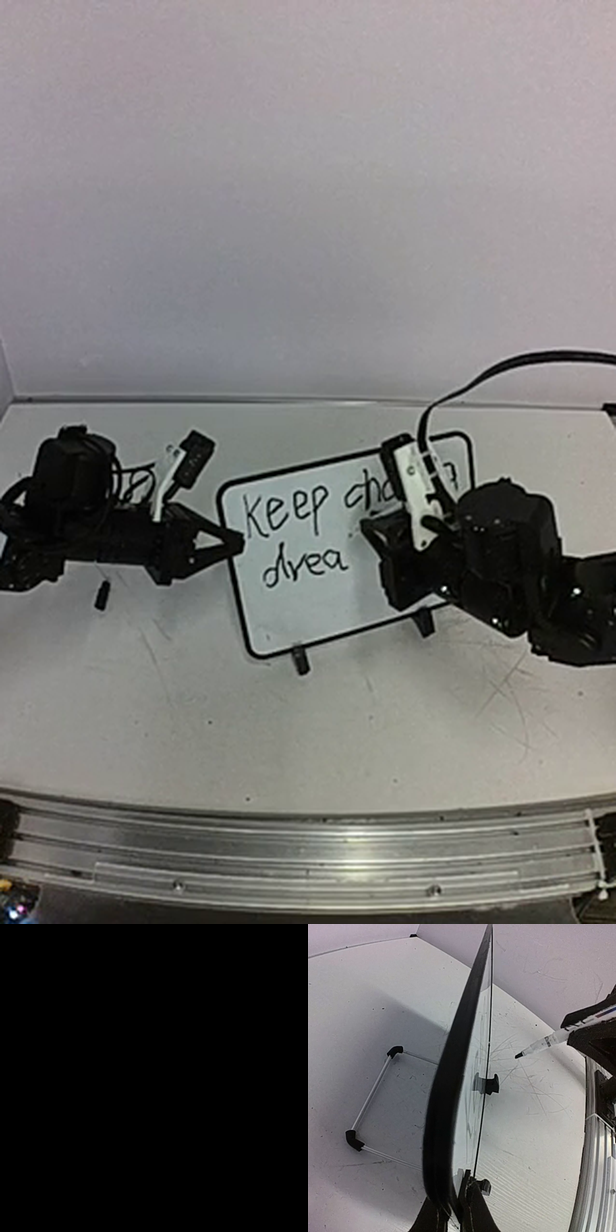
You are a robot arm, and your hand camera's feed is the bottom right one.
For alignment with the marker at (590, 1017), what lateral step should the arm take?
That's 10.4 cm to the right.
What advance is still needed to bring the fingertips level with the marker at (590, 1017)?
Roughly 8.8 cm.
